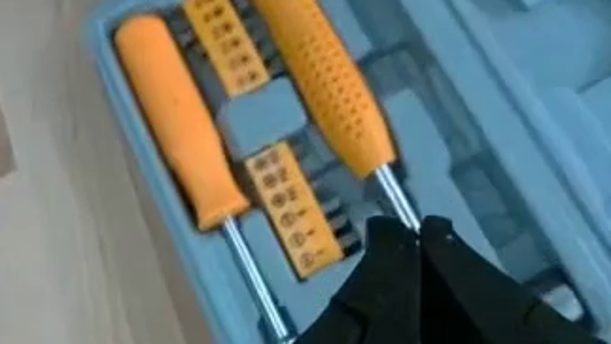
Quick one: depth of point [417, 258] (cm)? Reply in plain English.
Along the camera's viewing axis, point [417, 258] is 8.6 centimeters out.

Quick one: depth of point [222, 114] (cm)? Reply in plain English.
Along the camera's viewing axis, point [222, 114] is 23.2 centimeters out.

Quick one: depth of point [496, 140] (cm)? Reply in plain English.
Along the camera's viewing axis, point [496, 140] is 20.5 centimeters out.

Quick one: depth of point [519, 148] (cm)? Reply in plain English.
Along the camera's viewing axis, point [519, 148] is 20.4 centimeters out.

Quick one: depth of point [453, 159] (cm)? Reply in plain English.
Along the camera's viewing axis, point [453, 159] is 21.4 centimeters out.

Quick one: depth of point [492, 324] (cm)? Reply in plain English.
Along the camera's viewing axis, point [492, 324] is 6.6 centimeters out.

